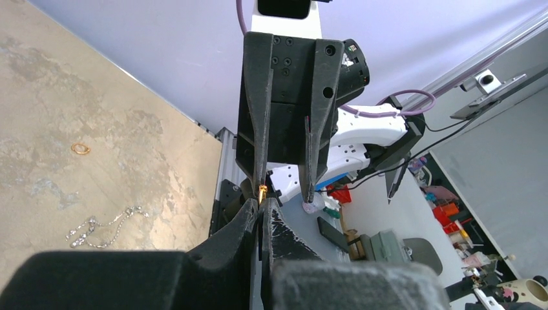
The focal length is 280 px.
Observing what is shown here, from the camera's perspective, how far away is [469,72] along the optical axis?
710 millimetres

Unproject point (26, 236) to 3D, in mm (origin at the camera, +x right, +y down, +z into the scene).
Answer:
(-309, 96, 337)

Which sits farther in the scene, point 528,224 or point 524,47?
point 528,224

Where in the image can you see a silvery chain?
(106, 227)

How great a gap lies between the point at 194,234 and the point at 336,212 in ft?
2.104

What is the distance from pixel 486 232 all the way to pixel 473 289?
1763mm

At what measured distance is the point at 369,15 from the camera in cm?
62.6

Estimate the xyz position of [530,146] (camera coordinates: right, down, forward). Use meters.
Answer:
(2.189, -0.093, 2.378)

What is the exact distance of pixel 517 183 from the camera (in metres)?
2.309

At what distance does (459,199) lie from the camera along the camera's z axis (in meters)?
2.526

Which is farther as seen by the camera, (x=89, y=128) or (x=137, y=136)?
(x=137, y=136)

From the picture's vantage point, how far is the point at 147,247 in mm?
448

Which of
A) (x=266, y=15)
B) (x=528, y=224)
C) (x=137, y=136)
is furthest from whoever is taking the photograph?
(x=528, y=224)

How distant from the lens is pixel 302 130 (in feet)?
0.729

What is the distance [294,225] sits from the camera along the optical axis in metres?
0.822

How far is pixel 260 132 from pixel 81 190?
0.382 metres

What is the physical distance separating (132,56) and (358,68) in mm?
595

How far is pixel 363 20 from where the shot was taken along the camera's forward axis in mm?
631

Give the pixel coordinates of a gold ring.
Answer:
(81, 149)
